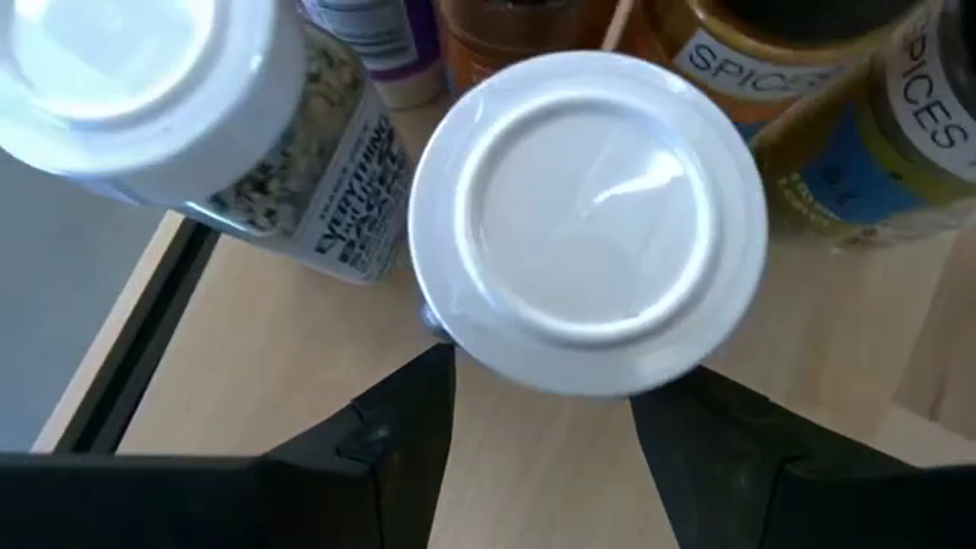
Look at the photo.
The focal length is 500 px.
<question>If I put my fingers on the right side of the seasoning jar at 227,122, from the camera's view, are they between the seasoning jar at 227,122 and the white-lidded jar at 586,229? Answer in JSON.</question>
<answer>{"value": "yes"}</answer>
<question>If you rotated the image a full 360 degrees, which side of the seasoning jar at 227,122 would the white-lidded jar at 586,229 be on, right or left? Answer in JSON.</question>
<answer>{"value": "right"}</answer>
